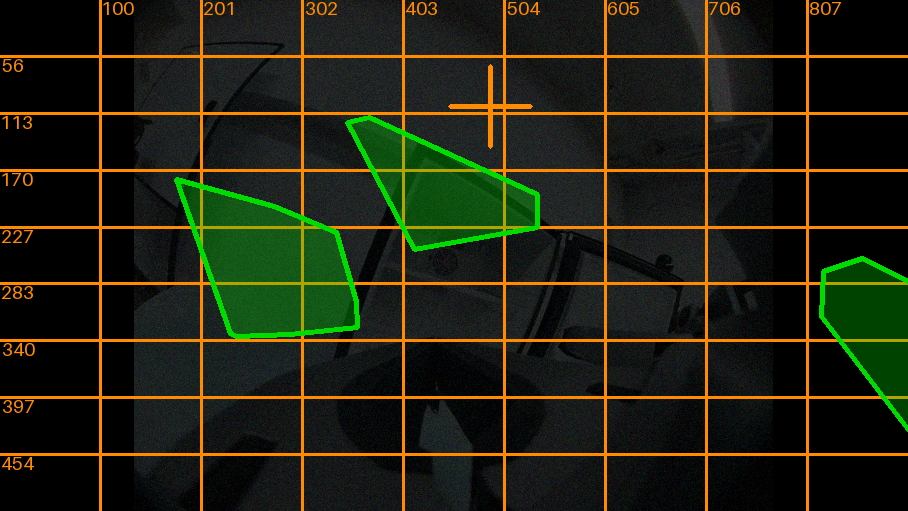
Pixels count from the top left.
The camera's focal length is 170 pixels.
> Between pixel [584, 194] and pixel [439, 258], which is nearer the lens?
Pixel [439, 258]
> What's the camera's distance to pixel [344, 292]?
726 millimetres
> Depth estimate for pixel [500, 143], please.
882 millimetres
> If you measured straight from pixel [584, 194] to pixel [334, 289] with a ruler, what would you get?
1986 millimetres
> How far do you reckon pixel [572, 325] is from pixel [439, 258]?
377 millimetres
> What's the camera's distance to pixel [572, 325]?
343 millimetres
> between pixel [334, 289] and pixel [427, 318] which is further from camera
Pixel [334, 289]
